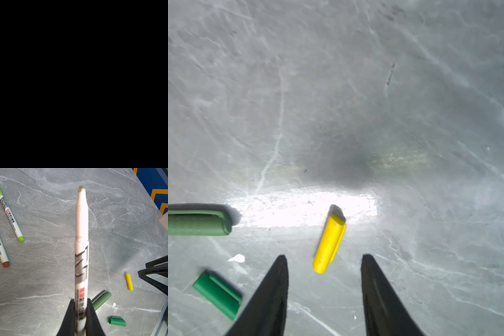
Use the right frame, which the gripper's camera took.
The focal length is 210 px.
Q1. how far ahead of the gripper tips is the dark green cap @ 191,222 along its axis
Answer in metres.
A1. 0.050 m

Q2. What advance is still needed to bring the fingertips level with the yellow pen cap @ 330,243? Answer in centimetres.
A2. 4.3 cm

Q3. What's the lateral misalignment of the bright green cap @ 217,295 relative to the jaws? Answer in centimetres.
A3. left 8.5 cm

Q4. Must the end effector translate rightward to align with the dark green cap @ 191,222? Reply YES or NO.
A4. NO

